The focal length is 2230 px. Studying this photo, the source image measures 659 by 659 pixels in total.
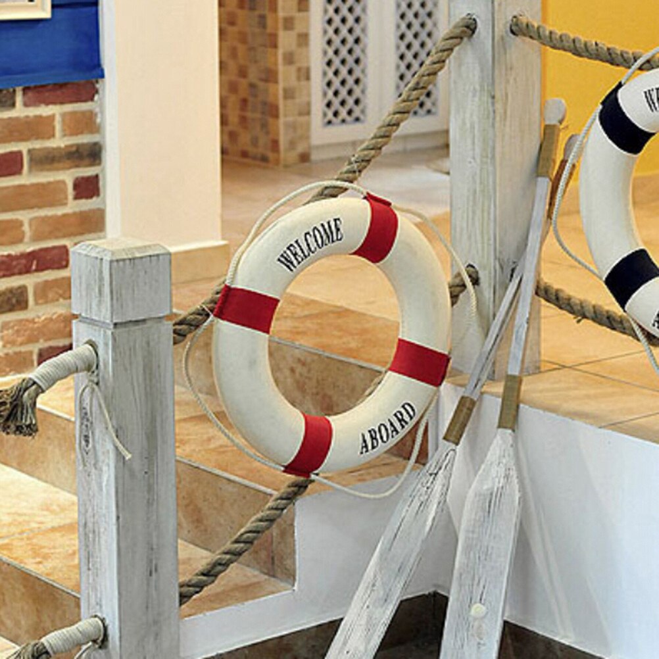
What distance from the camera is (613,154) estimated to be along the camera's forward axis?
3.78 metres

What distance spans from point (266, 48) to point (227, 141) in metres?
0.53

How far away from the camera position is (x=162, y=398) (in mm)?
3329

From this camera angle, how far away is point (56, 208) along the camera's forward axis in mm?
5096

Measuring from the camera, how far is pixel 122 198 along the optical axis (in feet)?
17.1

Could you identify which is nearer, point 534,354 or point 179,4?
point 534,354

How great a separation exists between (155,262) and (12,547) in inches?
45.2

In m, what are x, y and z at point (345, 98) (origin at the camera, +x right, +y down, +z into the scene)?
(0.06, -0.89, 8.62)

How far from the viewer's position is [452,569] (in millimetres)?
4361

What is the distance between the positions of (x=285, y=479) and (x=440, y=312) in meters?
0.47

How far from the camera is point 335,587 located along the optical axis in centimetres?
411

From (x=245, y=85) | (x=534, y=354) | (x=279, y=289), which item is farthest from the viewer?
(x=245, y=85)

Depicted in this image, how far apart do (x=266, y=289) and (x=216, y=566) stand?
0.48 metres

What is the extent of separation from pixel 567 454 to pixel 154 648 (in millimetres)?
895

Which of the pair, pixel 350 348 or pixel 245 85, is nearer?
pixel 350 348

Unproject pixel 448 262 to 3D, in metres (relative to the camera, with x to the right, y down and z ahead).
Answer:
(0.30, -0.17, 5.65)

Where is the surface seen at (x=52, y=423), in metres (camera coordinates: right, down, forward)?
(-0.59, 0.20, 4.77)

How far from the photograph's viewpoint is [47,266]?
512 centimetres

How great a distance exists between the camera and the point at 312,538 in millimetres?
4027

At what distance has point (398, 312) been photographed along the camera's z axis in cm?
505

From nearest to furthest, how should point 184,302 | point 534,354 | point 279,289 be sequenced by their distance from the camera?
point 279,289 < point 534,354 < point 184,302

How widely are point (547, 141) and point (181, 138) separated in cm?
145
